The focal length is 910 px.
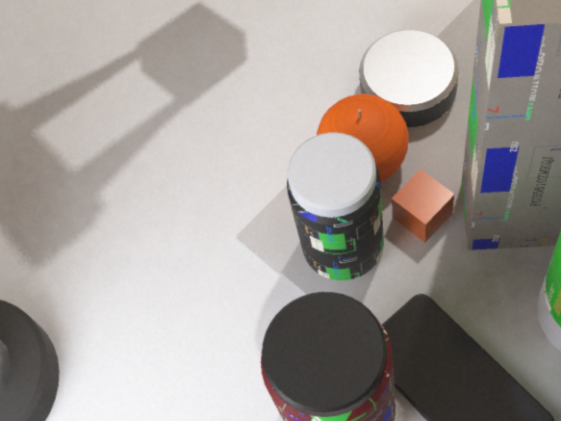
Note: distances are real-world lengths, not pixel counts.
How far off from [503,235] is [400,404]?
0.153 metres

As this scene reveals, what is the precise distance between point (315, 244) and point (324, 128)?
0.106 m

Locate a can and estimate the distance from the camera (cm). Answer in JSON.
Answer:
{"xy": [411, 74], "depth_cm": 77.0}

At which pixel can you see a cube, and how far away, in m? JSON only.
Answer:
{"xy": [422, 205], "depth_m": 0.714}

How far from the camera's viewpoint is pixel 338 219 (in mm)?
632

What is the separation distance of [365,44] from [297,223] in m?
0.243

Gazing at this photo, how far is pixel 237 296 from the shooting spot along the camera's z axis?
74.1 centimetres

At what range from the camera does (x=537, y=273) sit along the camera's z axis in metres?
0.714

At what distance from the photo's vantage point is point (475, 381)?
0.673 m

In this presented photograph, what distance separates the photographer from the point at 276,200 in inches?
30.40

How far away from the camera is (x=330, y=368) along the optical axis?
1.793 feet

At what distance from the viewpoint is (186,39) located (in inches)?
34.07

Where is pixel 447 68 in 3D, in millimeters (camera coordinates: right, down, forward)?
(142, -120, 768)

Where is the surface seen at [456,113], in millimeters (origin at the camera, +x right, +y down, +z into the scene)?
(154, -85, 788)

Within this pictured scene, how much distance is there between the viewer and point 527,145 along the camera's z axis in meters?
0.582

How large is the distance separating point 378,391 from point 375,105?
0.847ft

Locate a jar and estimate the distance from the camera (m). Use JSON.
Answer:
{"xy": [337, 205], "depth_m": 0.618}
